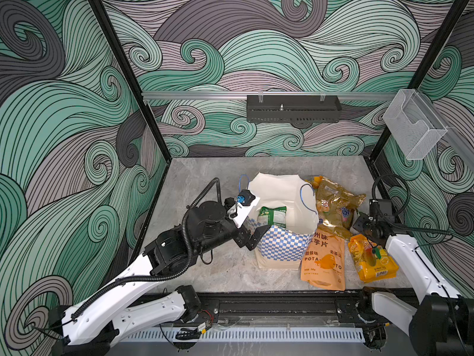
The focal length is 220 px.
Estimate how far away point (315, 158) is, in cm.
126.6
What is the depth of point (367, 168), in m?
1.22
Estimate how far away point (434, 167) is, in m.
0.86
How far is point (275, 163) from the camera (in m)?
1.23
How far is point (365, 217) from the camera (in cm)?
78.1
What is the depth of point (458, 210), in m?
0.75
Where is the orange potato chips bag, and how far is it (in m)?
(325, 249), 0.869 m
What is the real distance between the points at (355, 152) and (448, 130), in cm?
53.5
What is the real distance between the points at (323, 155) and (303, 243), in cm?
72.3
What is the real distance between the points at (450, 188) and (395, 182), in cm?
30.8
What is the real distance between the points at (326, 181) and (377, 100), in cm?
45.3
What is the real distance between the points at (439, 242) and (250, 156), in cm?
95.2
